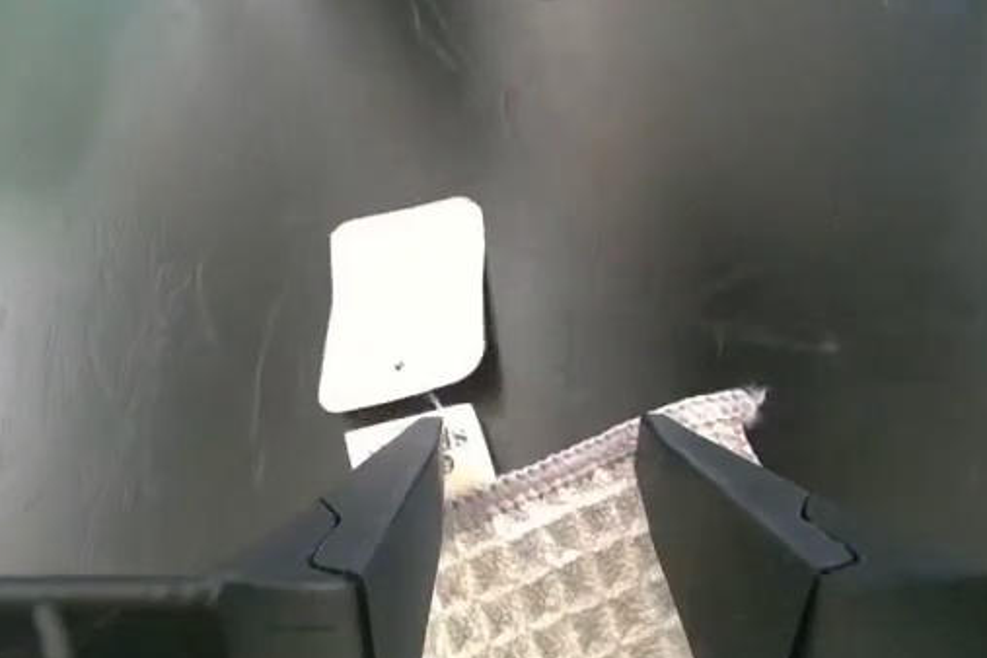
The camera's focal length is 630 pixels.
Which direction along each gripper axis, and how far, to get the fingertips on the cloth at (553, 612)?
0.1 centimetres right, 2.1 centimetres down and 1.6 centimetres back, relative to the hand.
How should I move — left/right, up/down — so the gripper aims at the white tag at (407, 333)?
2.7 centimetres left and 1.2 centimetres up.
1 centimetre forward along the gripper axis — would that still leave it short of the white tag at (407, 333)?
yes
